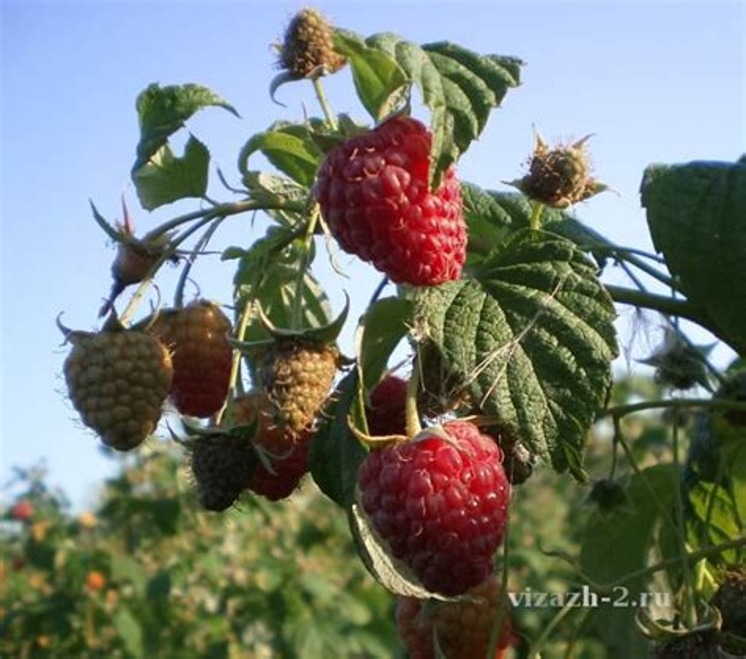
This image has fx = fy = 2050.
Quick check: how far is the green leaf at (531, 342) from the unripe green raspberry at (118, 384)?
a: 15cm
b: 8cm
b
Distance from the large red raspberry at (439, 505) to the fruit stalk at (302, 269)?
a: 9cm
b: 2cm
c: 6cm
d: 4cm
c
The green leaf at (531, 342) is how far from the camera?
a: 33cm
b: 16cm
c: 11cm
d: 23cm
a
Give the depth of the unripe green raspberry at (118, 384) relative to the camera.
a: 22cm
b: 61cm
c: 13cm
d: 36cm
d
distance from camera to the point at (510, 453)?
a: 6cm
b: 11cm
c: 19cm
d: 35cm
d
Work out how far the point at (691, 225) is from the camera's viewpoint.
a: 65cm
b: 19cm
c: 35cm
c
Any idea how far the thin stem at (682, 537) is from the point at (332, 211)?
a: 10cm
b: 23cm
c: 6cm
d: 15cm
a
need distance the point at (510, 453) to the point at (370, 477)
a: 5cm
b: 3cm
b
